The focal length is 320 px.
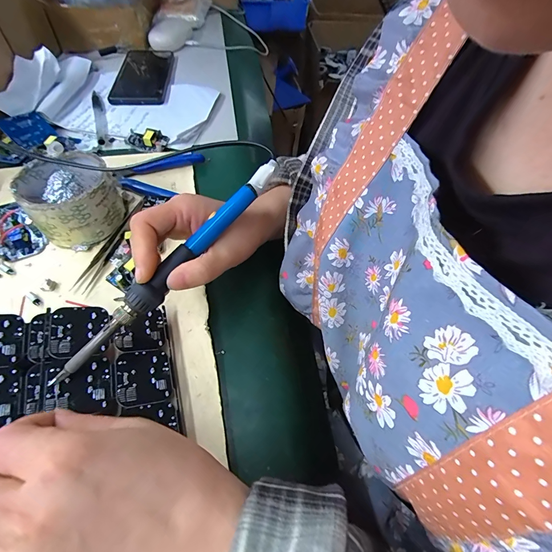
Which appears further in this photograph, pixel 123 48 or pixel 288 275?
pixel 123 48

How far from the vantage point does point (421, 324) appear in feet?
0.436

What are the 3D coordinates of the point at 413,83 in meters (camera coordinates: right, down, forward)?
(0.077, -0.108, 0.180)

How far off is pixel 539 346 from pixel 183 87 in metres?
0.550

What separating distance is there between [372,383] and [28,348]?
0.232 metres

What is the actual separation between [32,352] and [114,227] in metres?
0.146

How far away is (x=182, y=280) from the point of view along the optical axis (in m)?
0.216

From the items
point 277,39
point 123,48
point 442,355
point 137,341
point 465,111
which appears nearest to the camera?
point 442,355

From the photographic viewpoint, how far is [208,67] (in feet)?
1.786

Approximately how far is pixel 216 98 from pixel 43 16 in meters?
0.297

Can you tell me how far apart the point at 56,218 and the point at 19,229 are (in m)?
0.066

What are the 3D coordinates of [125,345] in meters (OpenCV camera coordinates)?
(-0.114, 0.053, 0.243)

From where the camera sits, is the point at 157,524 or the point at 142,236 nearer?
the point at 157,524

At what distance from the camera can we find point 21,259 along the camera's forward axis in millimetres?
309

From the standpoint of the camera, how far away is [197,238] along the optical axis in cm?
23.0

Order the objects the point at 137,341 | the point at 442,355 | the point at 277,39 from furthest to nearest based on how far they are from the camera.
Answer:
1. the point at 277,39
2. the point at 137,341
3. the point at 442,355

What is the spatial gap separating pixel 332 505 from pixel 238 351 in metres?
0.142

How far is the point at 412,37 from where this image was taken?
183 millimetres

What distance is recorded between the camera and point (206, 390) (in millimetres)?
247

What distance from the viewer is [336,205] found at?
217 mm

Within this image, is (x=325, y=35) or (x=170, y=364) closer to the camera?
(x=170, y=364)

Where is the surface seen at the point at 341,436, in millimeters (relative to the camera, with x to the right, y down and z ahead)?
(58, 143, 285)

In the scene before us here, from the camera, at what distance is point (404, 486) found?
15.5cm
